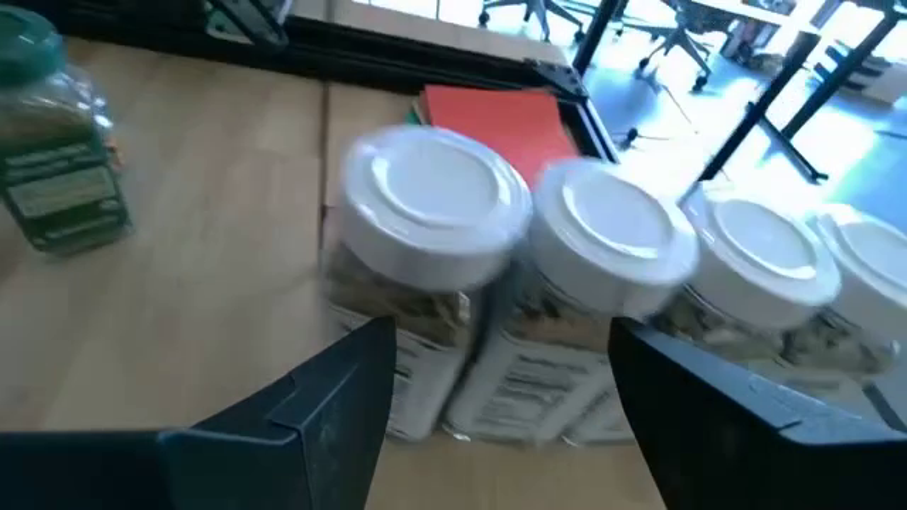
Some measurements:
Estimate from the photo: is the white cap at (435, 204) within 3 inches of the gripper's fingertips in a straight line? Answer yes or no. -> Yes
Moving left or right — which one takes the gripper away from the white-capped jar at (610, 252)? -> Left
